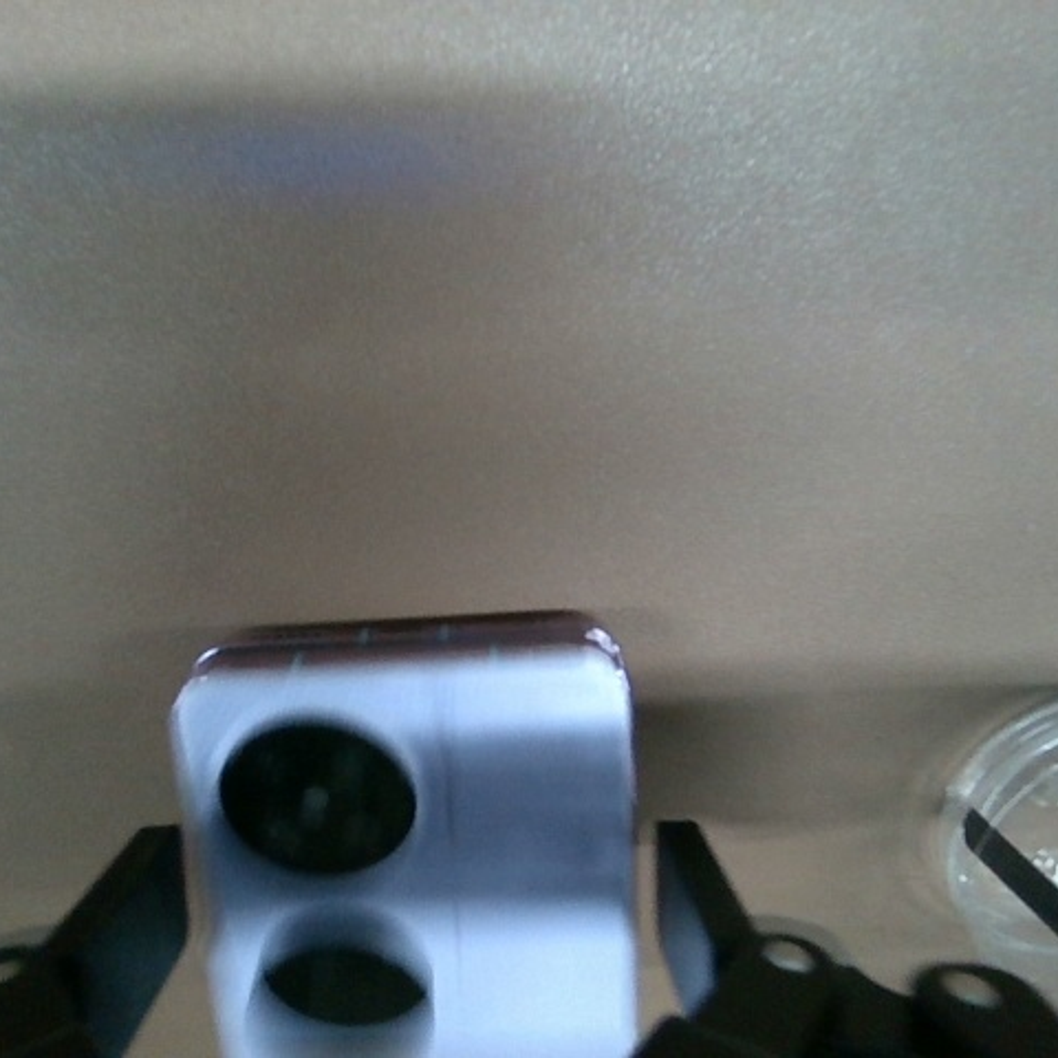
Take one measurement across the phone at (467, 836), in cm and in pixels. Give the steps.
Physical size ≈ 7.5 cm
Edges: (185, 840), (630, 834)
Size in pixels = √((630 − 185)² + (840 − 834)²) = 445 px
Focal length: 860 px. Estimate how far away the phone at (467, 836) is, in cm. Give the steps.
Depth = focal length × physical size ÷ size in pixels = 860 × 7.5 ÷ 445 = 14.5 cm
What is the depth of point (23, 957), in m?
0.109
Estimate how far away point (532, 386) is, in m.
0.135
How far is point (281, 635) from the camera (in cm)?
15.1
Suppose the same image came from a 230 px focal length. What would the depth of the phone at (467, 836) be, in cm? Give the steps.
Depth = focal length × physical size ÷ size in pixels = 230 × 7.5 ÷ 445 = 3.9 cm
